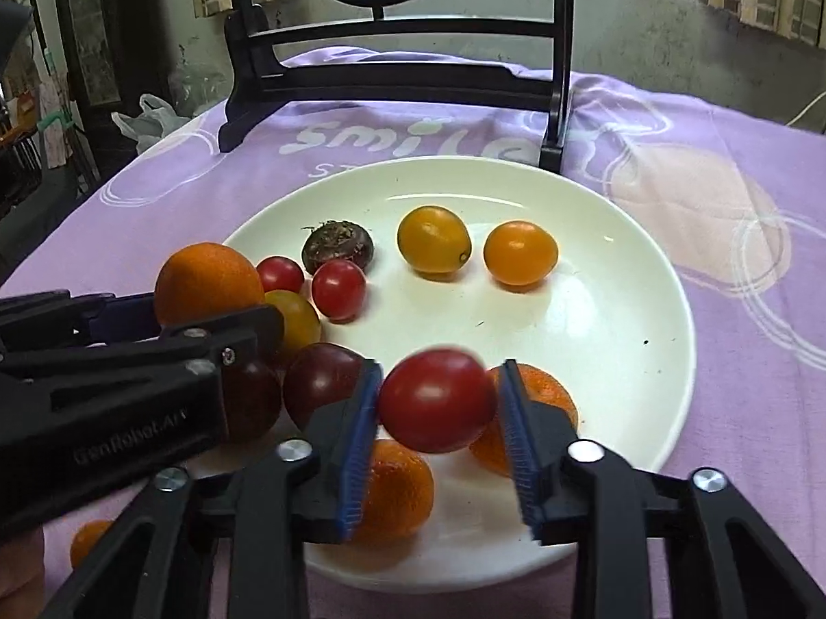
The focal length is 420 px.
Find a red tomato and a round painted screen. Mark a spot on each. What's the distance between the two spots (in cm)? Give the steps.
Red tomato: pixel (437, 400), depth ≈ 9.8 cm
Round painted screen: pixel (392, 73), depth ≈ 37.9 cm
Difference in the image plane ≈ 22.4 cm
Depth difference = 37.9 − 9.8 = 28.1 cm
Distance = √(difference in the image plane² + depth difference²) = √(22.4² + 28.1²) = 35.9 cm
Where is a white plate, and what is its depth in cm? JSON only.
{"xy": [611, 313], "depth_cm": 20.5}
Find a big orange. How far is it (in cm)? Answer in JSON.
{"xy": [210, 282], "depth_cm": 13.7}
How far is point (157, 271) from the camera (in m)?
0.259
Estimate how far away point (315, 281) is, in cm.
20.8
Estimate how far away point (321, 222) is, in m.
0.266
